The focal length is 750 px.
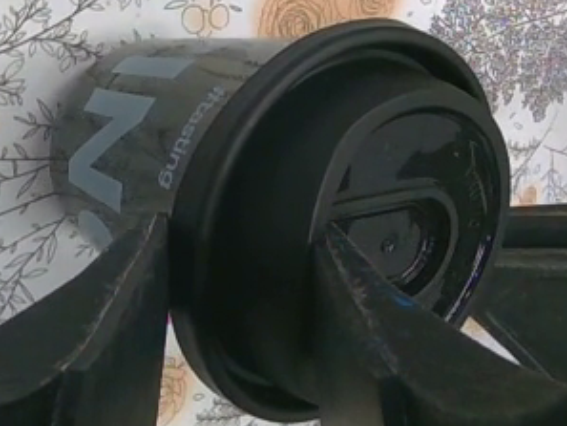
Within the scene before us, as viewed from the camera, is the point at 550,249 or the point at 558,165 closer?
the point at 550,249

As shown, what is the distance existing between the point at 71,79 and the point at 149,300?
5.15 inches

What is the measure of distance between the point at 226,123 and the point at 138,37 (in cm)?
9.8

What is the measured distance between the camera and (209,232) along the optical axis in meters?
0.137

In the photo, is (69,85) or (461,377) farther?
(69,85)

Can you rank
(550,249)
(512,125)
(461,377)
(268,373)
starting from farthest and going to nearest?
(512,125) → (550,249) → (268,373) → (461,377)

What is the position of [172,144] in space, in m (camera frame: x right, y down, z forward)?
(-0.024, -0.015, 0.160)

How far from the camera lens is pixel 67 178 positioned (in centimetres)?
20.8

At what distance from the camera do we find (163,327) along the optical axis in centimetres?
9.2

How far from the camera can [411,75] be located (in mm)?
153

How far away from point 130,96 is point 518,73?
258 millimetres

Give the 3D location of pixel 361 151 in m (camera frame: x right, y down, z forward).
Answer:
(0.015, -0.012, 0.144)

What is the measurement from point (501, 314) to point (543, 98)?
24.9 centimetres

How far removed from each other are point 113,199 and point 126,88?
0.032 meters

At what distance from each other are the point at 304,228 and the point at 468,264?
0.059 m

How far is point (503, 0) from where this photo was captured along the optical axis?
35.7cm

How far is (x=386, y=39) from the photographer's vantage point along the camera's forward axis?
0.503 feet

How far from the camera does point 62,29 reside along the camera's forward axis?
0.206 meters

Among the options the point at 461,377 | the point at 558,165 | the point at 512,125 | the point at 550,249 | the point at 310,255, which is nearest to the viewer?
the point at 461,377

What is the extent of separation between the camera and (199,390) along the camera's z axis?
0.285m

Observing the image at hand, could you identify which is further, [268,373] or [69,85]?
[69,85]

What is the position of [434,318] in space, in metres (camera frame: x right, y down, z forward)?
(0.018, 0.013, 0.094)

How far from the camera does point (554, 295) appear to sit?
192 mm
